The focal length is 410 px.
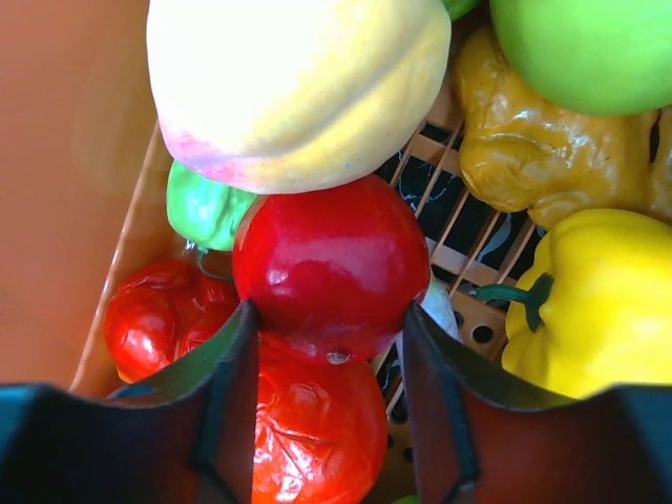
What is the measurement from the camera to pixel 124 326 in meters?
0.17

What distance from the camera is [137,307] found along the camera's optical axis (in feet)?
0.56

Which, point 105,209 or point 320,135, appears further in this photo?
point 105,209

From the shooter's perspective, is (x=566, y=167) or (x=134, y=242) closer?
(x=566, y=167)

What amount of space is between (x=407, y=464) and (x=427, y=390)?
144mm

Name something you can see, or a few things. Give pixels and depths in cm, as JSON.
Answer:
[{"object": "green apple", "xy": [588, 47], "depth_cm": 10.6}, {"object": "round red fruit", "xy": [331, 263], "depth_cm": 12.4}, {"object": "yellow pepper", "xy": [588, 294], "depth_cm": 11.2}, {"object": "basket wall", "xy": [74, 158], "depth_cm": 13.9}]

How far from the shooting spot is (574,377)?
11.6 centimetres

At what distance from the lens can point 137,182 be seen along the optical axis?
0.17 meters

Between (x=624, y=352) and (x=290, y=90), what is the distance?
0.11 m

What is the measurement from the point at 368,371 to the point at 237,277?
76 mm

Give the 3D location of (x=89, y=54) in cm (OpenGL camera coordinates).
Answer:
(-7.8, 6.3, -12.7)

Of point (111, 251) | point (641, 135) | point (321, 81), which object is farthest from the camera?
point (111, 251)

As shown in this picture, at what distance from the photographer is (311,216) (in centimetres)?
12.6

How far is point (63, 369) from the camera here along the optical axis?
18.4 cm

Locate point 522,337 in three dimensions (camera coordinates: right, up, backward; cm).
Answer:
(6.3, -2.8, -14.2)

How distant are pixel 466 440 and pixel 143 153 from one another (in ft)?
0.52

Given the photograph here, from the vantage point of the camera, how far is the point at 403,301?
133 millimetres

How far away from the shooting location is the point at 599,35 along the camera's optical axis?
103 mm
